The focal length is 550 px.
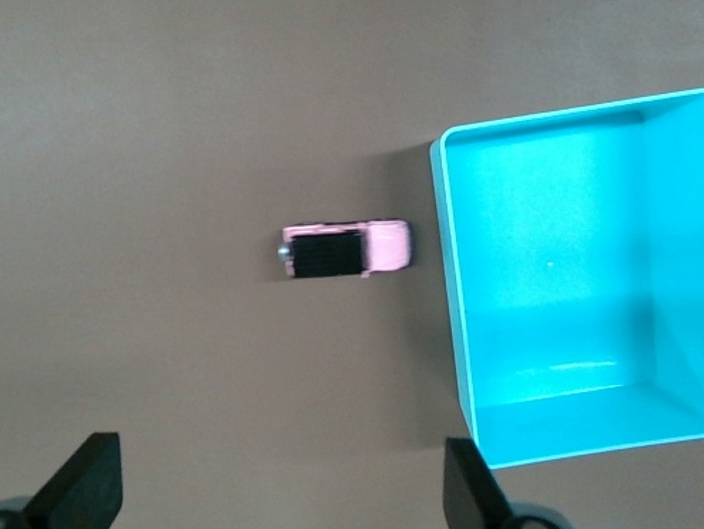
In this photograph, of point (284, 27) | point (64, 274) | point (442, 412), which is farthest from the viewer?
point (442, 412)

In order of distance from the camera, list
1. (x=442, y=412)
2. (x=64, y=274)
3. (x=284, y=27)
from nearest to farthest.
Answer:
(x=284, y=27) < (x=64, y=274) < (x=442, y=412)

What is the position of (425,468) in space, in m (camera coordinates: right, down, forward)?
(0.084, 0.234, 0.644)

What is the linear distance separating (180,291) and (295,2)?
0.321 m

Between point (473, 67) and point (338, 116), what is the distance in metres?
0.145

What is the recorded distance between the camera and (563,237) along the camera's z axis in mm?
598

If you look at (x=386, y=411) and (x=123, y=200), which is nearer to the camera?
(x=123, y=200)

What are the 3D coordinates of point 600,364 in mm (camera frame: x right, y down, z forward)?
(276, 111, 630)

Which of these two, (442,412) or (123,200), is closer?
(123,200)

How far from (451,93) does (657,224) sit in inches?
10.10

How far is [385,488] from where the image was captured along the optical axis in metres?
0.647

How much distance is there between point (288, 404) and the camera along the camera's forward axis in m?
0.619

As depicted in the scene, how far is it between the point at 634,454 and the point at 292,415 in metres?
0.396

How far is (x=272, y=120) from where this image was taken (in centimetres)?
55.6

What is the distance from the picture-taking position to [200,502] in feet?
2.090

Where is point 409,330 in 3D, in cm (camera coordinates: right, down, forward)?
(6.2, 7.1, 61.0)

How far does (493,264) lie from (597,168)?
14.6cm

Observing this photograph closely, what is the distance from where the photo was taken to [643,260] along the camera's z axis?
609 mm

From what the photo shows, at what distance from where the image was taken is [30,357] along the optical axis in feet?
1.937

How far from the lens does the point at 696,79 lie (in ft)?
1.878

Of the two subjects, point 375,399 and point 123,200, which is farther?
point 375,399

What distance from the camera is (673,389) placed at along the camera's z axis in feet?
2.002

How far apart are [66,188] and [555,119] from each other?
0.490 m
